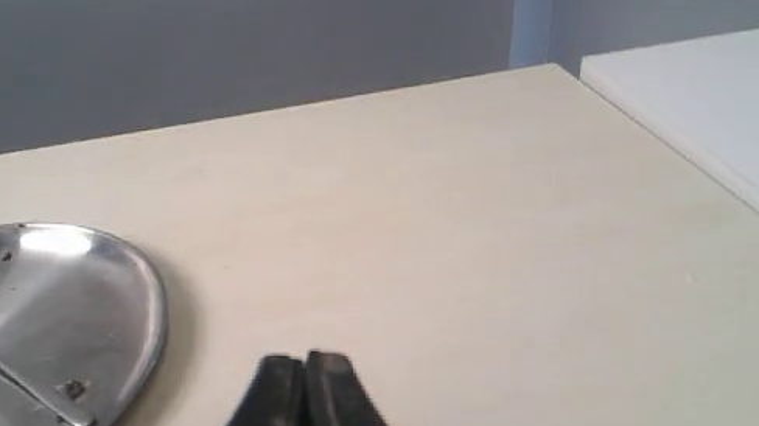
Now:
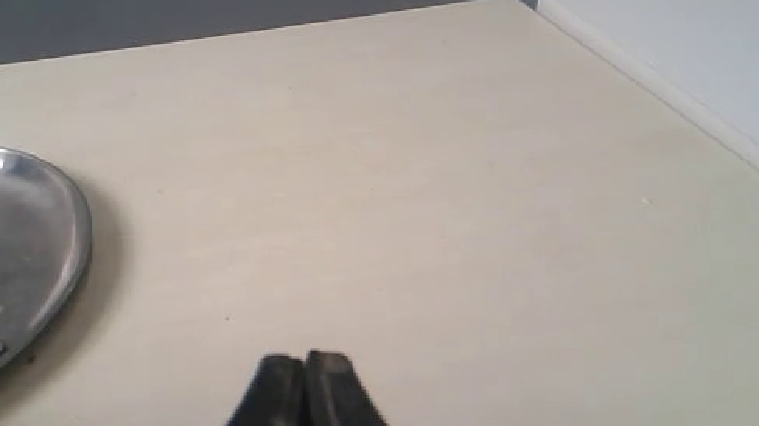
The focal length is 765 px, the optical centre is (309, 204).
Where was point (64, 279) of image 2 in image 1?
[146, 354]
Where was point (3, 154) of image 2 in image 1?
[88, 235]
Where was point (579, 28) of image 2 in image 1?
[621, 98]
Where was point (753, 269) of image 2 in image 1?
out of view
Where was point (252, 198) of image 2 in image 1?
[312, 273]
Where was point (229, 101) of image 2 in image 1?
[287, 176]
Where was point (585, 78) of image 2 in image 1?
[628, 149]
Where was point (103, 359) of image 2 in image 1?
out of view
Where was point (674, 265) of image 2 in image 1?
[716, 342]
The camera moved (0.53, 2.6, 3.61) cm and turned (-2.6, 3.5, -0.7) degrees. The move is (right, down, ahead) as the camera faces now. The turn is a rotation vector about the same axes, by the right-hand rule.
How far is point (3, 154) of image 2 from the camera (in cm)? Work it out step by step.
Same point in image 1: (88, 235)
Lens distortion: small
Corrected for the turn = (88, 235) rotated by (2.6, -3.5, 0.7) degrees = (36, 197)
Parallax in y = 197 - 154 = 43 px
Pixels from centre = 197 - 204 = -7 px
Depth = (focal length * move down - pixels from centre * move ahead) / parallax = (765 * 2.6 - (-7) * 3.61) / 43 = (1989 - (-25.27)) / 43 = 2014.27 / 43 = 46.8 cm
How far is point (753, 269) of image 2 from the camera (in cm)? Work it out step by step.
Same point in image 1: out of view, so can't triangulate
Depth by eye ~ 38.8 cm
